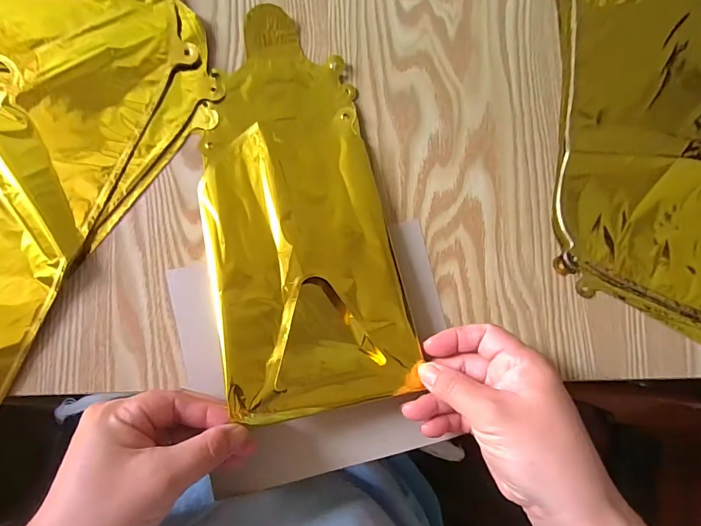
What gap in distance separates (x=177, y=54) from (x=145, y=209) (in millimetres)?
120

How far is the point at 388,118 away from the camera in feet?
1.050

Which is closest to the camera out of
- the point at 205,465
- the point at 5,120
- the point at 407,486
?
the point at 205,465

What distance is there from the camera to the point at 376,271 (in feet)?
0.920

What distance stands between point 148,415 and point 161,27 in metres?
0.278

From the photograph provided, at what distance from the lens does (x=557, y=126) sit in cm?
34.5

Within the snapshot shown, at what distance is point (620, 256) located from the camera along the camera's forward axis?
333 millimetres

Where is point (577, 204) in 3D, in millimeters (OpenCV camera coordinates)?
(181, -46, 335)

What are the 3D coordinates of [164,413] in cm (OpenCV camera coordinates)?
(-10.7, 8.6, 20.8)

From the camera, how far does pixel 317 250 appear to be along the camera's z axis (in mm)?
273

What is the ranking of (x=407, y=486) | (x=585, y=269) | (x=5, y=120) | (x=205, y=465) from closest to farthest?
(x=205, y=465) → (x=5, y=120) → (x=585, y=269) → (x=407, y=486)

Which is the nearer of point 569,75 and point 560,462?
point 560,462

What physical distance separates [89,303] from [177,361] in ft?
0.243

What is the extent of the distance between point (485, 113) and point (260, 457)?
318 mm

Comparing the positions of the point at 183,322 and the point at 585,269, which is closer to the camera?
the point at 183,322

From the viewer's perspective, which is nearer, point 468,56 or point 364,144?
point 364,144

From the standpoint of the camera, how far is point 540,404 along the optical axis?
0.221m

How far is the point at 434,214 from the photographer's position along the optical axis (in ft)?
1.028

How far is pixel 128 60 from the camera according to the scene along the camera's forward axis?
0.281 meters

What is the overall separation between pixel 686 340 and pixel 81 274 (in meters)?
0.468

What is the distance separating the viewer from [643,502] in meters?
0.645

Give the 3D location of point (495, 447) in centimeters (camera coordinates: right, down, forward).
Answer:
(8.1, 10.4, 22.0)

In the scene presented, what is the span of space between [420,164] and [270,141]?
0.119m
